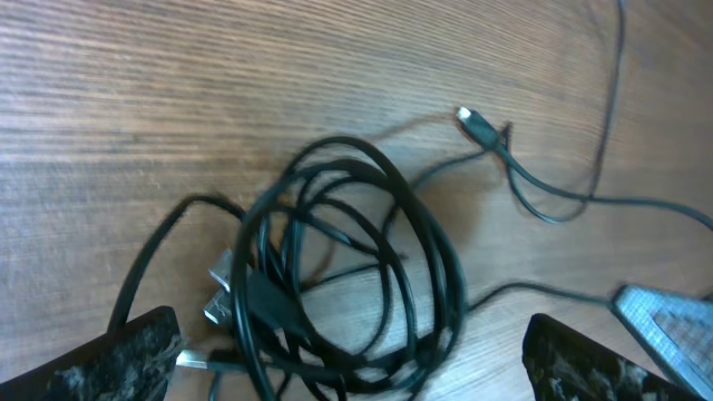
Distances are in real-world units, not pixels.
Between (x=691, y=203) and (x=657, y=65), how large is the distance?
21.8 centimetres

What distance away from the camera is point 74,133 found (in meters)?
0.12

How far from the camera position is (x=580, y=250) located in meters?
0.32

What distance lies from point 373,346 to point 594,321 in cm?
27.3

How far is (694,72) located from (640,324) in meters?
0.38

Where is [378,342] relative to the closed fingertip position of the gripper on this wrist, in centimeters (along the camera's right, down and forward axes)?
(1.3, 4.7, 11.2)

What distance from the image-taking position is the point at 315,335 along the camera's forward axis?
0.15m

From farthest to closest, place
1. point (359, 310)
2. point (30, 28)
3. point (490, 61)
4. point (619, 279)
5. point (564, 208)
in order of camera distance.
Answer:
point (619, 279)
point (564, 208)
point (490, 61)
point (359, 310)
point (30, 28)

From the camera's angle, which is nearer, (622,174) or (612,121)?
(612,121)

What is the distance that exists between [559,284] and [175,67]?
1.053 feet

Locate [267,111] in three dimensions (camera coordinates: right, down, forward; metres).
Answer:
(-0.038, -0.038, 0.153)

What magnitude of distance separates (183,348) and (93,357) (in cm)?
9.4

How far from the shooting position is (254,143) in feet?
0.50

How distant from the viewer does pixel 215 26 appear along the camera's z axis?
0.14 meters

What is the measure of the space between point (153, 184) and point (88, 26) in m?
0.06

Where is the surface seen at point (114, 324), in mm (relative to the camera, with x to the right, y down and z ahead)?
(-90, 46, 133)

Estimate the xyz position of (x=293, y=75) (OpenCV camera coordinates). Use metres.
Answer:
(-0.028, -0.055, 0.157)

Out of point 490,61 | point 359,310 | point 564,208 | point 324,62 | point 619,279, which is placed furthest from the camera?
point 619,279

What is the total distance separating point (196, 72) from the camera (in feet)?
0.45

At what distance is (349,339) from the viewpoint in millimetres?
195

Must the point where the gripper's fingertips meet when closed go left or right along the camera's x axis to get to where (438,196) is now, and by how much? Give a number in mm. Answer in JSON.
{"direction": "right", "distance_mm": 49}

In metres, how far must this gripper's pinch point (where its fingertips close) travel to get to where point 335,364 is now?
0.07

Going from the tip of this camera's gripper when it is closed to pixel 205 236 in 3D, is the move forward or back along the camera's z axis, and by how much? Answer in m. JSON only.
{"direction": "forward", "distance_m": 0.053}

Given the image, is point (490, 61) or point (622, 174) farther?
point (622, 174)

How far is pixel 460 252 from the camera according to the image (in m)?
0.23

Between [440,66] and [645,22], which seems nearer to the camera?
[440,66]

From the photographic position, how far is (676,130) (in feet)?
1.28
